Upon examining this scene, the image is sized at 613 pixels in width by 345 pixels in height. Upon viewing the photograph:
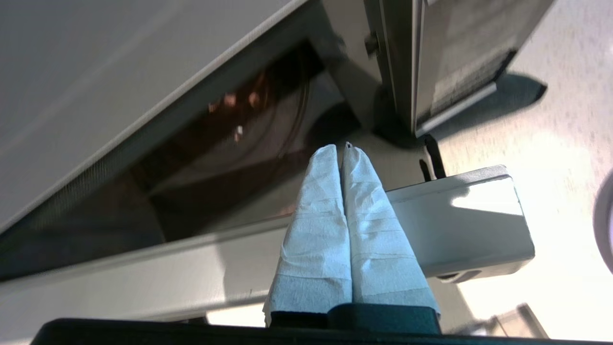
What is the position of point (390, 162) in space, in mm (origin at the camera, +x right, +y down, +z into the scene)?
(97, -14, 368)

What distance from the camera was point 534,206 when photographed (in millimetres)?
325

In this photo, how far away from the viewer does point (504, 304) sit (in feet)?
1.069

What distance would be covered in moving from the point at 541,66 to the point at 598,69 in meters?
0.049

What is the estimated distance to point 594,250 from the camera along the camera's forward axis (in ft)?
1.002

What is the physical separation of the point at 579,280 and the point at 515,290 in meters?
0.058

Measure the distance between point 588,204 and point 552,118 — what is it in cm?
9.4

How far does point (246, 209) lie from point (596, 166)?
15.37 inches

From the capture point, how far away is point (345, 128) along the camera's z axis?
372 millimetres

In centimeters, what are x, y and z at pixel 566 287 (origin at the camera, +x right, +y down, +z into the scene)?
(26.1, 11.4, 30.9)

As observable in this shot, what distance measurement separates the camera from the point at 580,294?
304 mm

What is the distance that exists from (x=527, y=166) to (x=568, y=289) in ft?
0.421

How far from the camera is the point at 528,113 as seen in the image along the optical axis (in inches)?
13.17

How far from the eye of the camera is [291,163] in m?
0.391

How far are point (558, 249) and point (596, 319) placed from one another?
70mm

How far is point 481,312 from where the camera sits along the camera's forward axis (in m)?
0.332

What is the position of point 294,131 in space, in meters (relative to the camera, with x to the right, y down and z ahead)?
(-0.018, -0.054, 0.388)

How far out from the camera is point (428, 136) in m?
0.362
